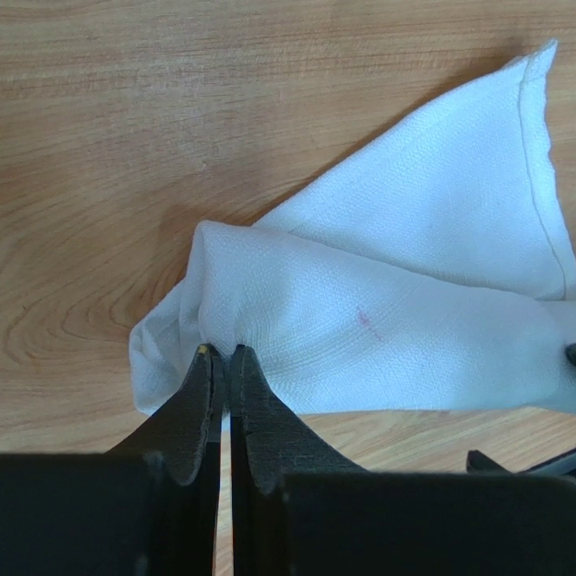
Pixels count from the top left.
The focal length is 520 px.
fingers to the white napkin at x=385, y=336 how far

5.0 cm

